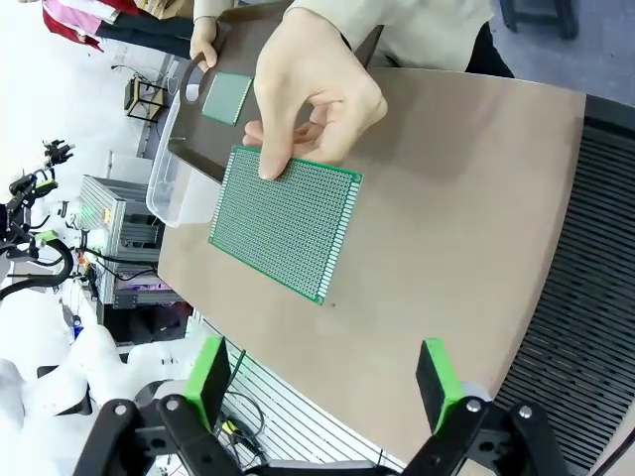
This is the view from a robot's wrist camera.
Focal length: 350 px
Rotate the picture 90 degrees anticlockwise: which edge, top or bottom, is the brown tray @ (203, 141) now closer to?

Bottom

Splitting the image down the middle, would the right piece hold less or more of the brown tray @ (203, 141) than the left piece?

Less

